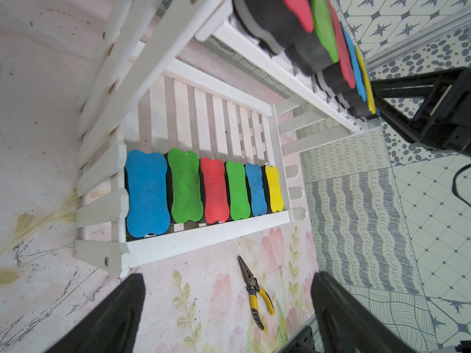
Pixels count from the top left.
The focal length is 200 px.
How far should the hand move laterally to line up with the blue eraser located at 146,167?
Laterally, the blue eraser located at 146,167 lies away from the gripper tips by 0.074 m left.
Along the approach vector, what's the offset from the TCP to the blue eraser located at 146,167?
In the gripper's forward direction, the gap from the tips to the blue eraser located at 146,167 measures 0.100 m.
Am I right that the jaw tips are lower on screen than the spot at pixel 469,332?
No.
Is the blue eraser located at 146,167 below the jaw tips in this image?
No.
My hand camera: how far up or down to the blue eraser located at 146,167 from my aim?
In the gripper frame, the vertical correction needed to align with the blue eraser located at 146,167 is 0.011 m up.
